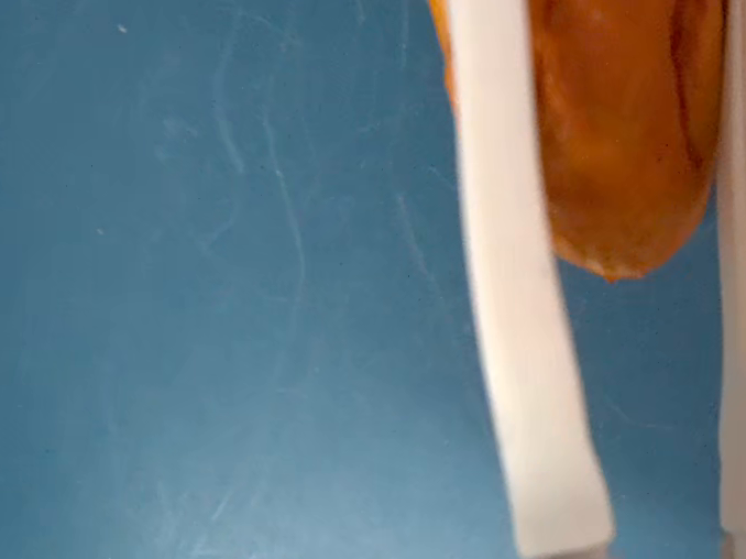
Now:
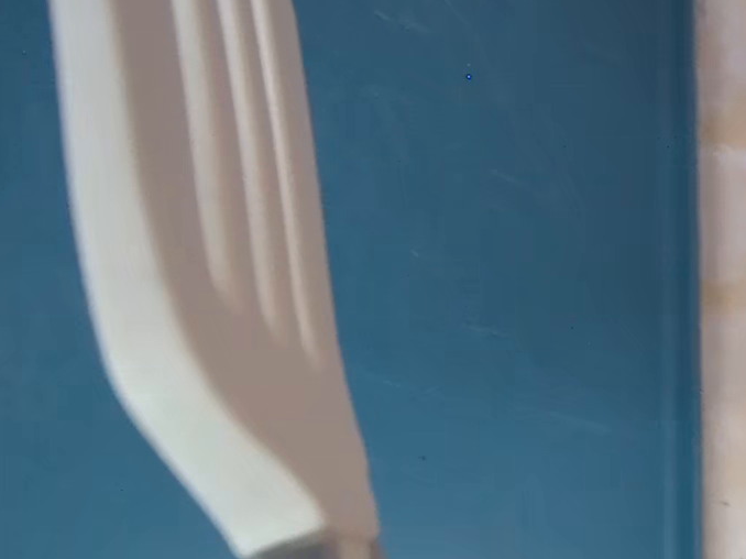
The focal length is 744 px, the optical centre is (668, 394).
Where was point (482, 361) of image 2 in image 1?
out of view
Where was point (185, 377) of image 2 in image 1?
moved
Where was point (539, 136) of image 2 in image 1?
out of view
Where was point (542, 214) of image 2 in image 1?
out of view
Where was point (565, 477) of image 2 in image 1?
out of view
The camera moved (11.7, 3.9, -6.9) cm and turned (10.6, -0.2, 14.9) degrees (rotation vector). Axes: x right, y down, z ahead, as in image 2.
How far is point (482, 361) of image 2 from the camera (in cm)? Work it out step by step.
In image 1: out of view, so can't triangulate
Depth: about 22.3 cm
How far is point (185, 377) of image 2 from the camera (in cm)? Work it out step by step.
In image 1: it moved, so can't triangulate
Depth: about 5.8 cm
